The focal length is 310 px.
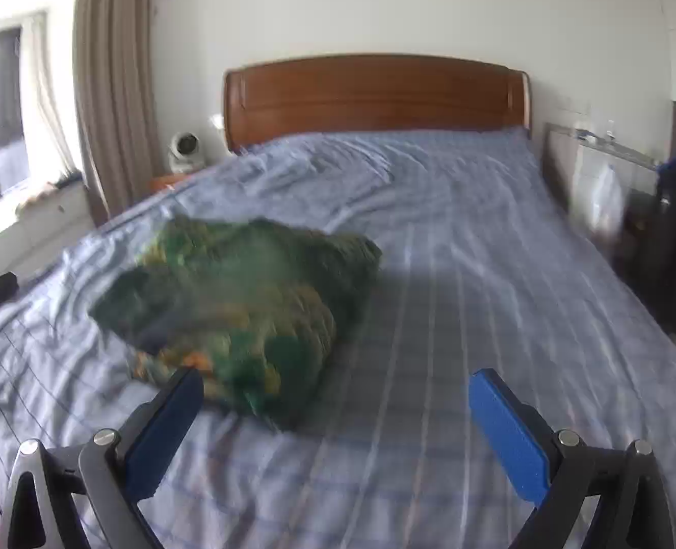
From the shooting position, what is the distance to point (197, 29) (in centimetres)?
158.3

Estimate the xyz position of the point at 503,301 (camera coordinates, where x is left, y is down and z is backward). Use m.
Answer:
(-0.298, 0.048, -0.508)

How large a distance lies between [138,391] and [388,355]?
34.7cm

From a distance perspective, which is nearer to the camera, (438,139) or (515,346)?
(515,346)

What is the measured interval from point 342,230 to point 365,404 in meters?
0.545

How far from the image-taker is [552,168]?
58.20 inches

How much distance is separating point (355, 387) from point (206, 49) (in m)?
2.369

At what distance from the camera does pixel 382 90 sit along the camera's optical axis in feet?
5.080

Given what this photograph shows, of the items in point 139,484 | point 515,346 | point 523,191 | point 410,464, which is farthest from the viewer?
point 523,191

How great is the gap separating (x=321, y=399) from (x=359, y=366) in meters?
0.071

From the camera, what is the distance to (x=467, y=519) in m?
0.201

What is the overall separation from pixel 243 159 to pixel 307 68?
680 millimetres

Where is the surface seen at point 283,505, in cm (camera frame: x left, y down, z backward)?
(5.0, 21.2, -22.8)

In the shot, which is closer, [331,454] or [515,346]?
[331,454]

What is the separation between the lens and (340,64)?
152.7cm

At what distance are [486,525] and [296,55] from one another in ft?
7.198

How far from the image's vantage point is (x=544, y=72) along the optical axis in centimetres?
131.5

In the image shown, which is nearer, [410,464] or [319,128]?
[410,464]

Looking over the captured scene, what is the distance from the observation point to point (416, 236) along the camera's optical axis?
77.8 cm

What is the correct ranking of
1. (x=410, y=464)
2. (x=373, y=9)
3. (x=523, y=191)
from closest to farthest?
1. (x=410, y=464)
2. (x=523, y=191)
3. (x=373, y=9)

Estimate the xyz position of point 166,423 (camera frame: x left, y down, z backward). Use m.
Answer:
(0.054, 0.047, -0.081)

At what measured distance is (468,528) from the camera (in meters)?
0.192

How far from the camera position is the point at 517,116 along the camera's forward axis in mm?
1445
